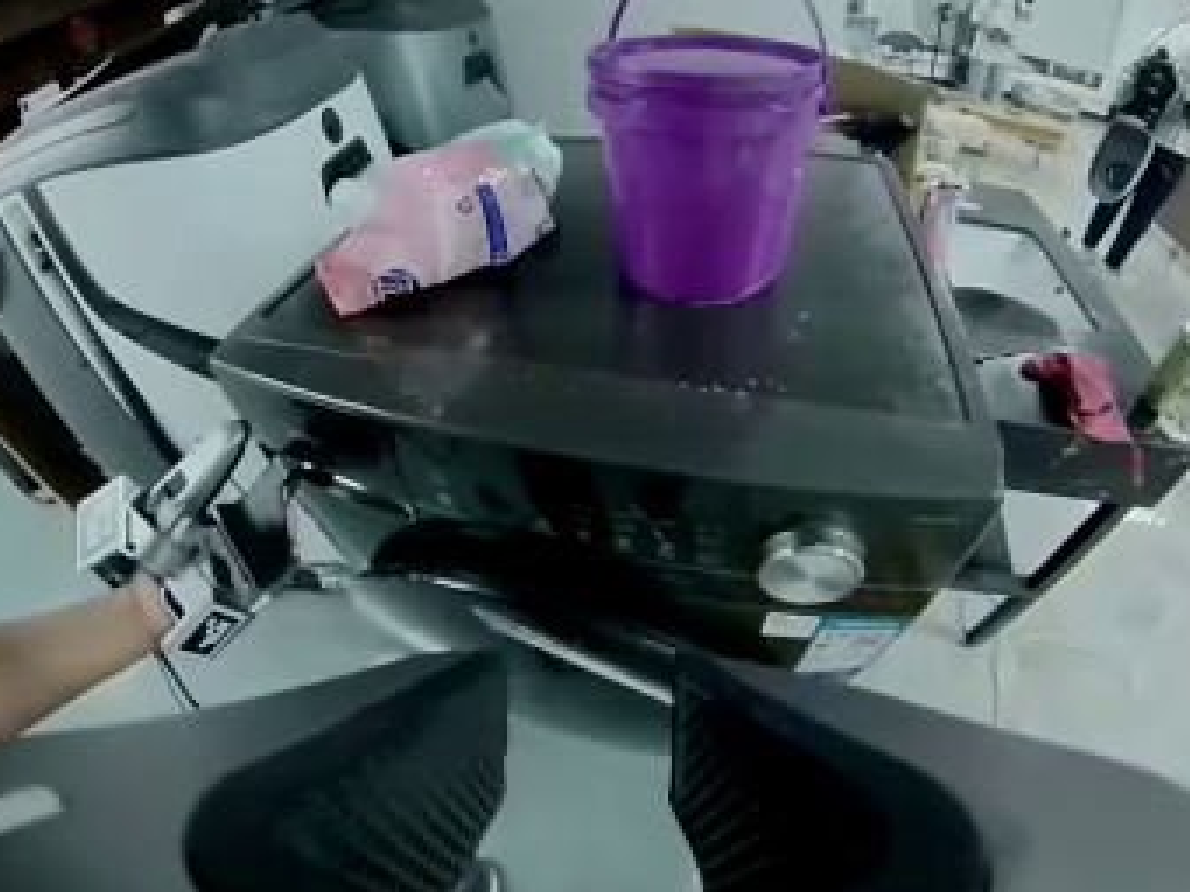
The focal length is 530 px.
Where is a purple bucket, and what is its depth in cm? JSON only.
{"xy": [701, 155], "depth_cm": 30.6}
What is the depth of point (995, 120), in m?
3.06
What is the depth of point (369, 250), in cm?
37.2
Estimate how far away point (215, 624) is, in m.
0.35
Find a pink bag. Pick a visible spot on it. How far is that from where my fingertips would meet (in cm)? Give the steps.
Where the fingertips would meet: pixel (557, 653), depth ≈ 10.7 cm
Pink bag: pixel (435, 222), depth ≈ 38.6 cm
Ahead = object depth - fingertip depth = 38.6 - 10.7 = 27.9 cm
Right of the fingertips ≈ -11.2 cm
Down from the fingertips ≈ -19.3 cm
Total distance = √(ahead² + right² + down²) = √(27.9² + (-11.2)² + (-19.3)²) = 35.7 cm
